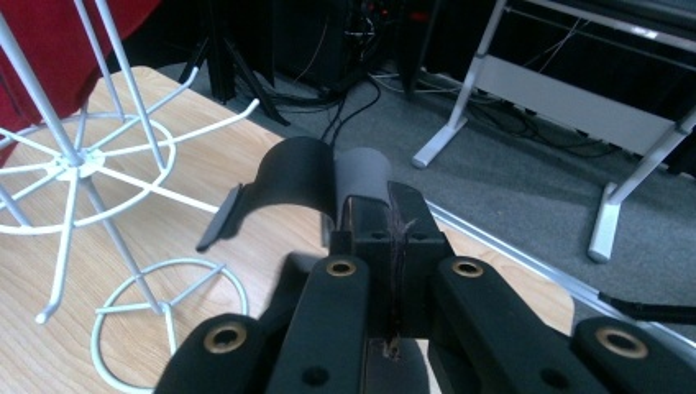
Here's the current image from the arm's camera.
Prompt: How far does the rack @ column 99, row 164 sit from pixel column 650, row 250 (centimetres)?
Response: 172.6 centimetres

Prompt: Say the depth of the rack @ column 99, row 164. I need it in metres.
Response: 0.199 metres

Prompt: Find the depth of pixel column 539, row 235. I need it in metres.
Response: 1.319 metres

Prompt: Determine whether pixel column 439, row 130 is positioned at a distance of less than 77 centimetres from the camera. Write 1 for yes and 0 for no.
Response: 0

